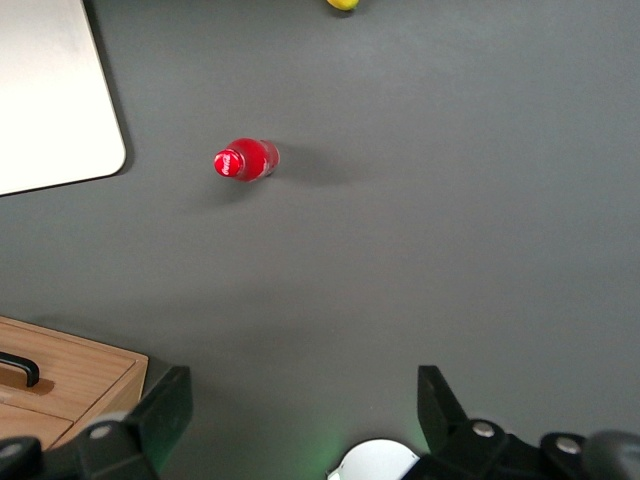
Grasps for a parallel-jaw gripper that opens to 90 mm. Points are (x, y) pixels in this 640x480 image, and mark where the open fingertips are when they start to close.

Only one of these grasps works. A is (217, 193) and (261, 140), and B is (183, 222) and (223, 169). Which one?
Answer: A

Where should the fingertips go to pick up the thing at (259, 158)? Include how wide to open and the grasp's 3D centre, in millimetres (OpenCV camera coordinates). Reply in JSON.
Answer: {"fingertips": [[229, 137], [246, 185]], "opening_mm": 55, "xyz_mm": [-96, -88, 429]}

